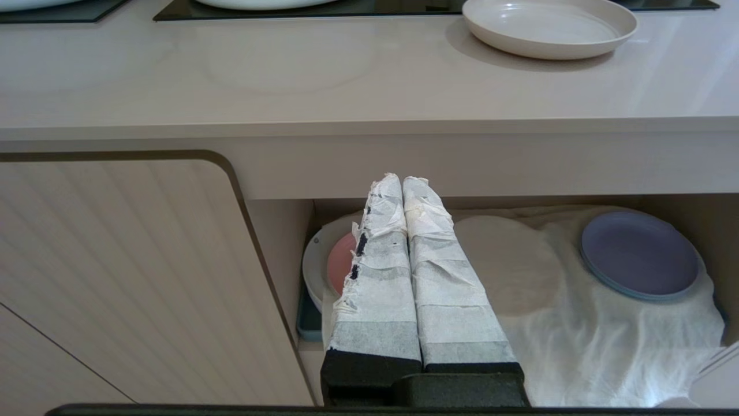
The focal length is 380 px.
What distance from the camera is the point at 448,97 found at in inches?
14.51

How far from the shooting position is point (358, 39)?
47.1cm

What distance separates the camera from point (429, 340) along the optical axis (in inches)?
3.06

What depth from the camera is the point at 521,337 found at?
68.1 cm

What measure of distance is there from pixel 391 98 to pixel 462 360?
328 mm

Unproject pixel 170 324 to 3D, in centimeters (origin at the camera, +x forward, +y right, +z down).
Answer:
(56.0, -30.0, 16.8)

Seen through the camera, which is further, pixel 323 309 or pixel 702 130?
pixel 323 309

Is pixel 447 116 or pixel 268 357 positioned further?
pixel 268 357

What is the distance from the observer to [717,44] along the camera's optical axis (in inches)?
18.01

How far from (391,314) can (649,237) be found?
0.87m

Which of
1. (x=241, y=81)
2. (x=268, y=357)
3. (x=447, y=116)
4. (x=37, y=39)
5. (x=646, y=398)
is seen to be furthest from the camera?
(x=646, y=398)

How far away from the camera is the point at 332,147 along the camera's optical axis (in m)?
0.36

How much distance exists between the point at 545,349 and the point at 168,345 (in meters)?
0.66

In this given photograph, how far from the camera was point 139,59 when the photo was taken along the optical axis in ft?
1.45

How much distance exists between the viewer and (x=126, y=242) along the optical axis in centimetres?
43.7

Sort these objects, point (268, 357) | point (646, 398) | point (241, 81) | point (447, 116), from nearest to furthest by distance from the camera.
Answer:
point (447, 116) < point (241, 81) < point (268, 357) < point (646, 398)

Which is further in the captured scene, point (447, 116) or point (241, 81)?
point (241, 81)

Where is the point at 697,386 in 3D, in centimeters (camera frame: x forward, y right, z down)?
(81.3, 71.3, 38.0)

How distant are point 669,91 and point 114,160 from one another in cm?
55.6

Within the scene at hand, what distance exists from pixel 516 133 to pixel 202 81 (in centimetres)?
32.8

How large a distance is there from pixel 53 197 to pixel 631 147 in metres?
0.59

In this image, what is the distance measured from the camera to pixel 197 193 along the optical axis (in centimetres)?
38.5

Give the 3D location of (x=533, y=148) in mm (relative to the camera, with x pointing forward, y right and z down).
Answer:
(368, 160, -62)
